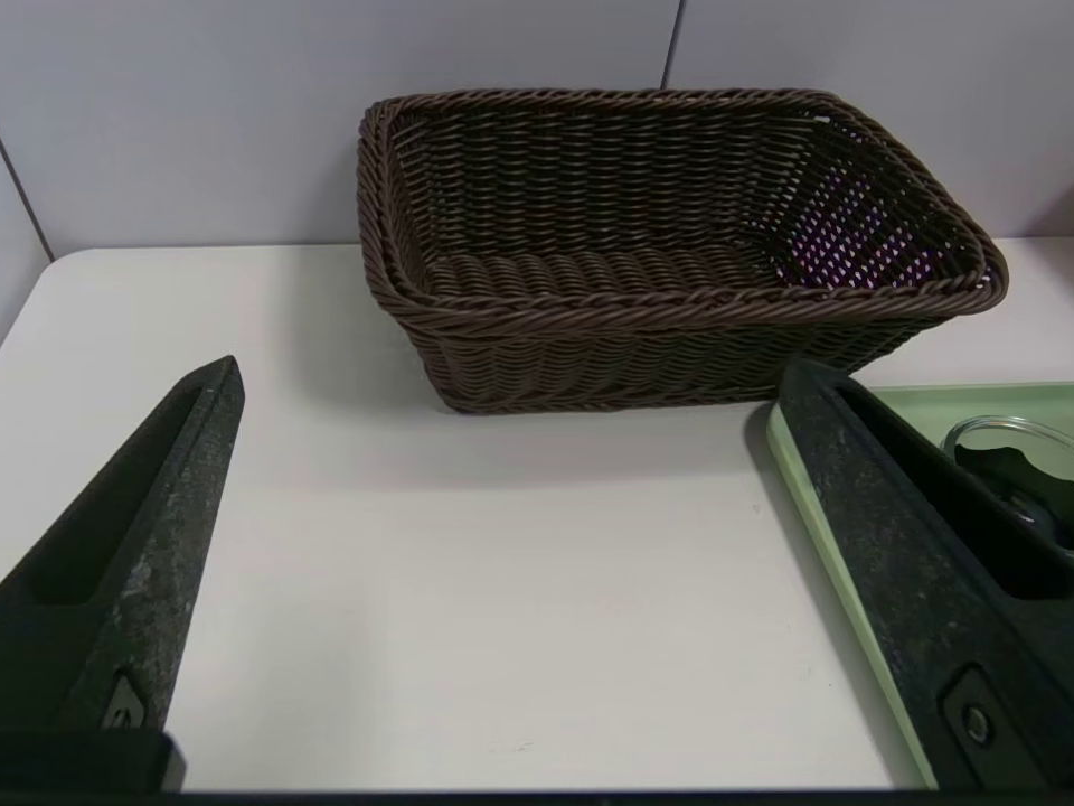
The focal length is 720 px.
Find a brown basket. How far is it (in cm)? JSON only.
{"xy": [634, 242], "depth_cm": 48.3}
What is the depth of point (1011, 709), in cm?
6.8
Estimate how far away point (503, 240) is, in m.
0.474
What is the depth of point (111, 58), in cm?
40.7
